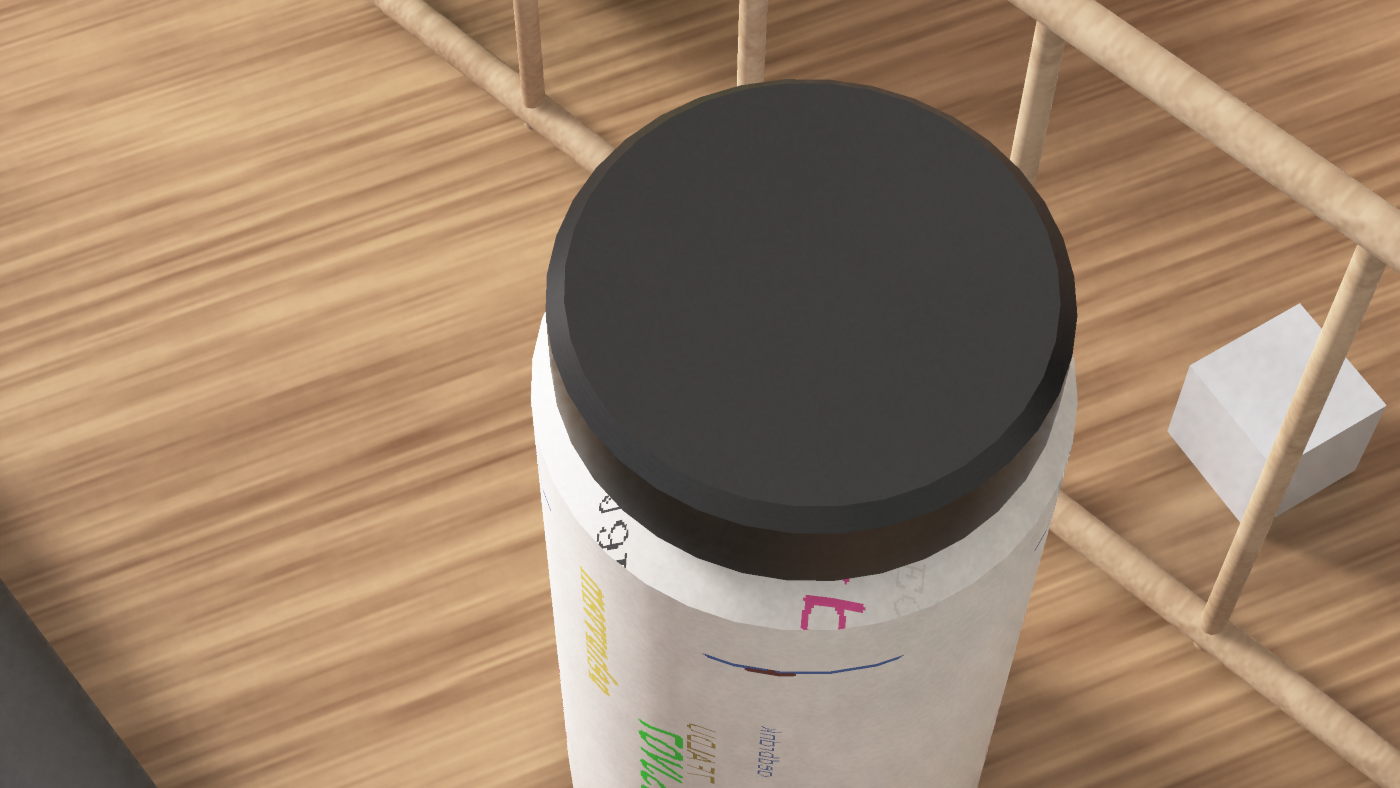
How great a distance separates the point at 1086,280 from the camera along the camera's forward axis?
42.5 centimetres

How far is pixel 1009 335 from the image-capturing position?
0.266 meters

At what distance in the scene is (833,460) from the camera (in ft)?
0.850

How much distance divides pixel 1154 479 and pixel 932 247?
0.481 feet

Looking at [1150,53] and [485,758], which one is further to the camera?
[485,758]

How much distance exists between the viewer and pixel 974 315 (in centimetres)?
26.7

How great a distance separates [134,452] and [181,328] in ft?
0.076

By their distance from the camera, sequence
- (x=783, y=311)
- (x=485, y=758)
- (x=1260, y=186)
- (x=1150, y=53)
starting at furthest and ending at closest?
(x=1260, y=186), (x=485, y=758), (x=1150, y=53), (x=783, y=311)

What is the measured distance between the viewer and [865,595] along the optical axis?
271 mm

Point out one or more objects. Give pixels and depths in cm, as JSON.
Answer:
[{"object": "jar", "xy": [798, 441], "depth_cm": 26.0}]

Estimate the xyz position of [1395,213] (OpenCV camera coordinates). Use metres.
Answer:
(0.078, -0.020, 0.292)

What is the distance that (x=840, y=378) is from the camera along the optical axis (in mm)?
264

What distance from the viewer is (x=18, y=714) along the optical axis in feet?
1.180

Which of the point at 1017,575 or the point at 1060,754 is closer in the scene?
the point at 1017,575

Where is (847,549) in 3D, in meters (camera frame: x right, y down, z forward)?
(0.015, 0.016, 0.261)

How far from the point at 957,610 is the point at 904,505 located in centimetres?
2.6

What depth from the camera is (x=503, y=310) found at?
422mm

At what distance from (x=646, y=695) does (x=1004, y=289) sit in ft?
0.222
